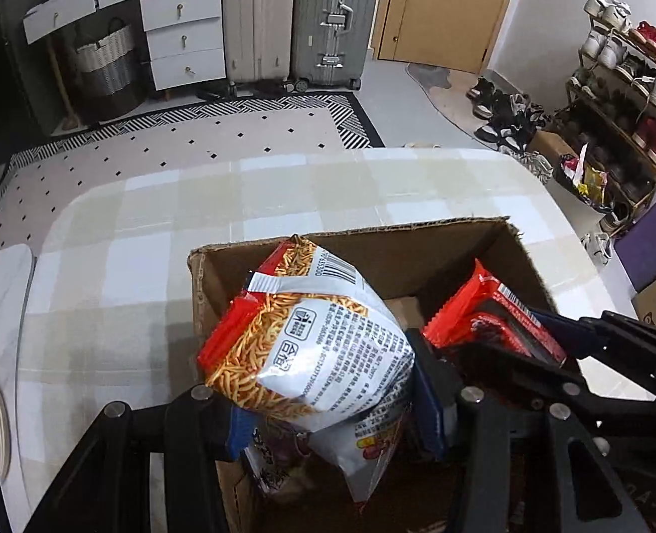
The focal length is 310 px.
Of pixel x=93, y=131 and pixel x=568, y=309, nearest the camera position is pixel x=568, y=309.
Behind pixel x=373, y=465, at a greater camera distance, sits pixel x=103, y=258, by 0.6 ft.
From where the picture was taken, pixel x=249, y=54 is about 4.4 ft away.
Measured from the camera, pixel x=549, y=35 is 4.4 ft away.
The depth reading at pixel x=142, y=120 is 4.7 ft.
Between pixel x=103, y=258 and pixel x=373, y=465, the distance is 1.1 ft.
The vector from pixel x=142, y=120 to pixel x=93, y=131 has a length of 1.3 ft.
